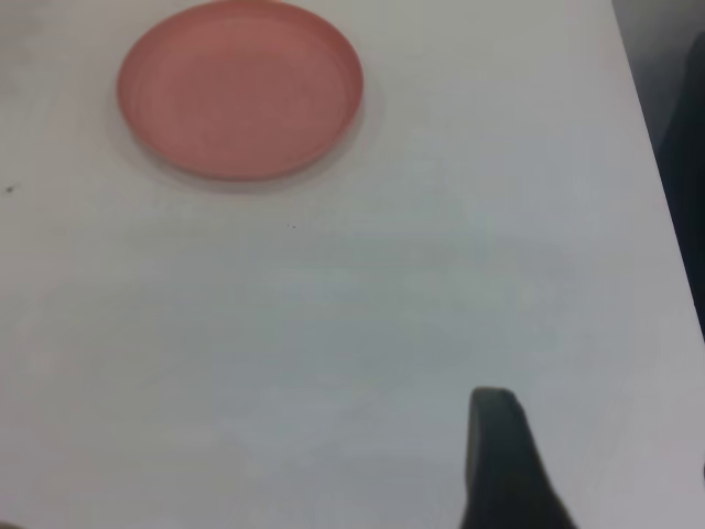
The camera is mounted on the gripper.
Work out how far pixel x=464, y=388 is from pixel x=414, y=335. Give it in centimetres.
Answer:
5.0
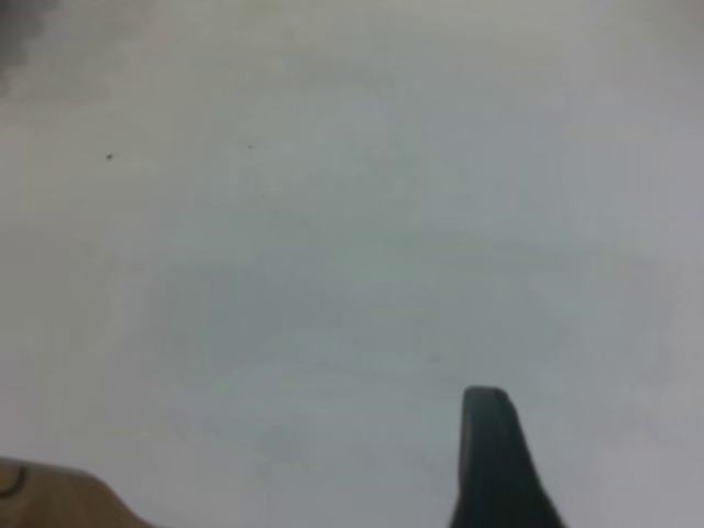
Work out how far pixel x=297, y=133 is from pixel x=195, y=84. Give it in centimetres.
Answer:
10.6
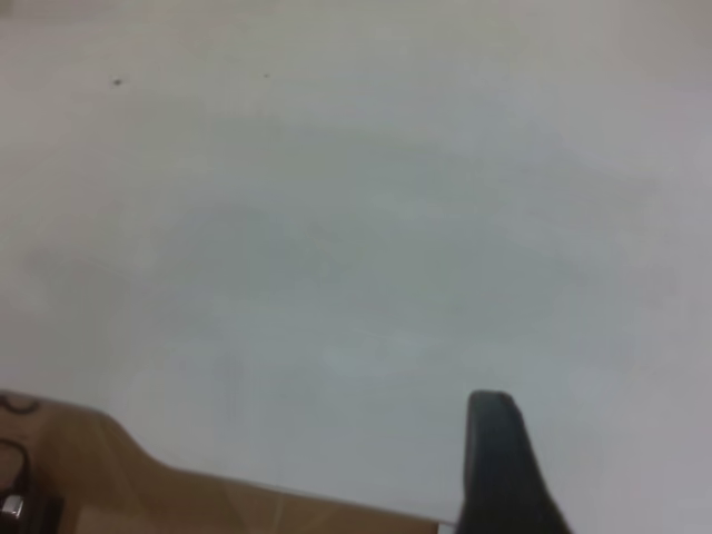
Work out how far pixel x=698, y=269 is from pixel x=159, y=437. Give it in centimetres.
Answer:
36.9
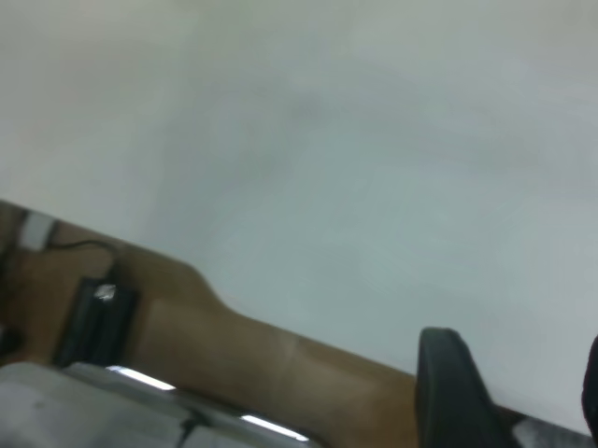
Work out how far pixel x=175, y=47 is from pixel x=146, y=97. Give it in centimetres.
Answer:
5.3
